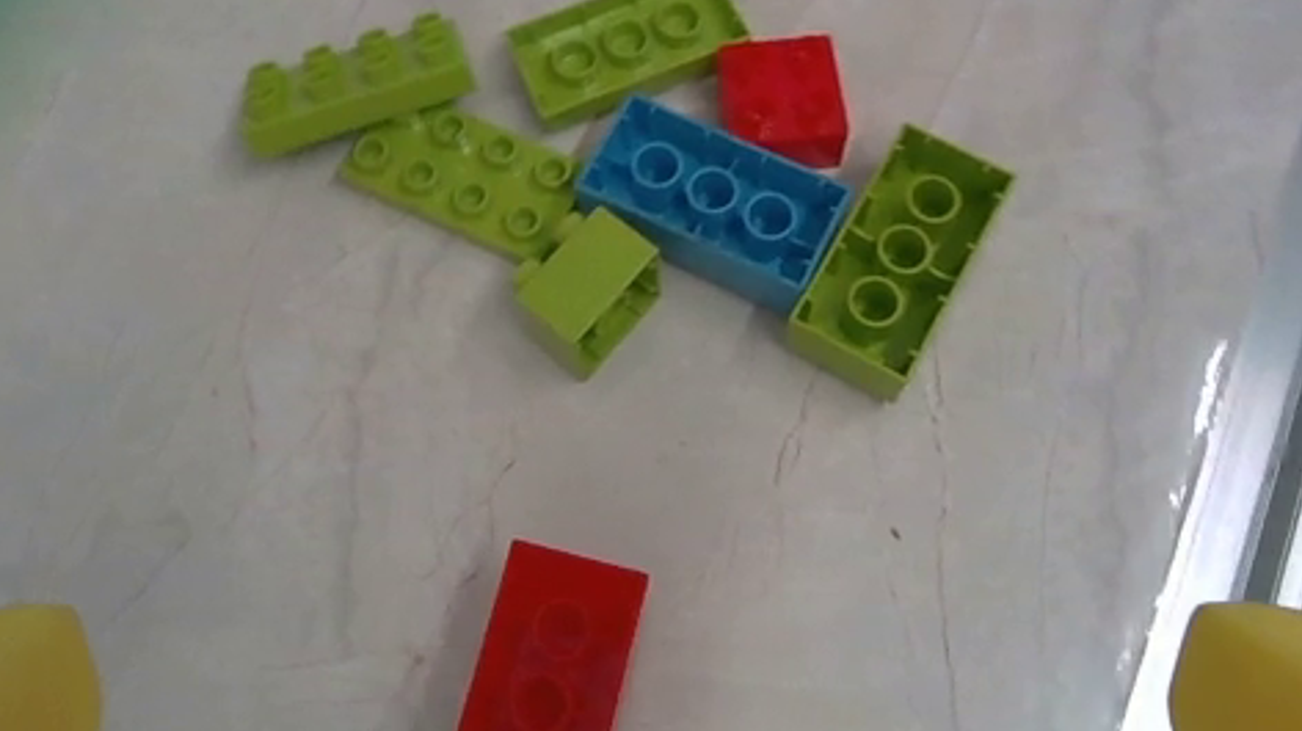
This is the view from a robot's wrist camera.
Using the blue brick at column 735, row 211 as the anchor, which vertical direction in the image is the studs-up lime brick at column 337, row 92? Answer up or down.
up
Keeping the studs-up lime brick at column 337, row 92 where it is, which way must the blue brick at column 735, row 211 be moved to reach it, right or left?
left
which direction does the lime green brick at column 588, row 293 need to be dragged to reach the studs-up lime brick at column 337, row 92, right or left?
left
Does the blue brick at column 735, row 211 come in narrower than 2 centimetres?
No.
